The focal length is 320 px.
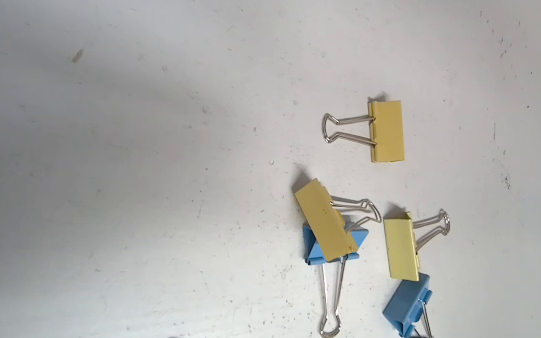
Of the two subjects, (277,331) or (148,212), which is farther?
(277,331)

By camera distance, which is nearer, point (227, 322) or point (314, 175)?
point (227, 322)

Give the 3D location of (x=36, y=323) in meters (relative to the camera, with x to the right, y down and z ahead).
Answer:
(-0.109, 0.069, 0.165)

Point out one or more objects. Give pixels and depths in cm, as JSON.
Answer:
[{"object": "lone yellow clip", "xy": [386, 131], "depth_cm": 28.0}, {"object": "table", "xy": [42, 134], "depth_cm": 17.1}]

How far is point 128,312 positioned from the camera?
7.22 inches

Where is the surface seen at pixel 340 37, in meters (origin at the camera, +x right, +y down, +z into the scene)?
(0.062, -0.107, 0.276)

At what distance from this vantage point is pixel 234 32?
22.6 centimetres

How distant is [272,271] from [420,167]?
0.623ft

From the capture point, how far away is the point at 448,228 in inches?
13.14

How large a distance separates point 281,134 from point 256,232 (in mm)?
69

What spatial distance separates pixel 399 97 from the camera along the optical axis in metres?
0.310

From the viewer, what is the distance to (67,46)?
0.586ft

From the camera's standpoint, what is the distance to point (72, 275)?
0.173 metres

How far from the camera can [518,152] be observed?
1.421ft

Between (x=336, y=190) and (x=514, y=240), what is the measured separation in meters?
0.323

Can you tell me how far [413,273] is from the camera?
271mm

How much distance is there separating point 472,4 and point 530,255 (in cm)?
33.6

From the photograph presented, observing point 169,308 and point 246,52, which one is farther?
point 246,52
